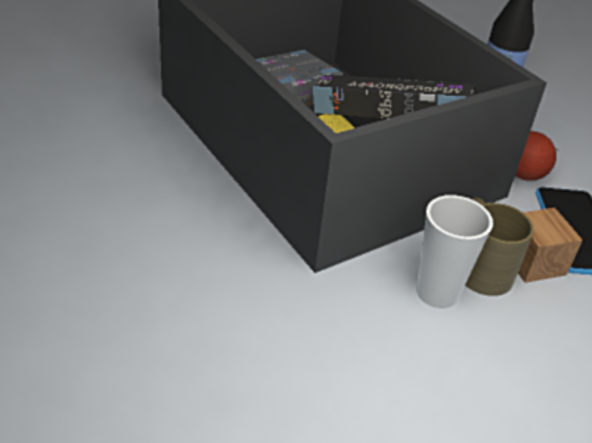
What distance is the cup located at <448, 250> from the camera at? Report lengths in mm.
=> Estimated at 674 millimeters.
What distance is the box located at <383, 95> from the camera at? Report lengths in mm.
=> Estimated at 835 millimeters.
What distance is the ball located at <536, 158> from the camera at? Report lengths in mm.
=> Estimated at 880 millimeters.
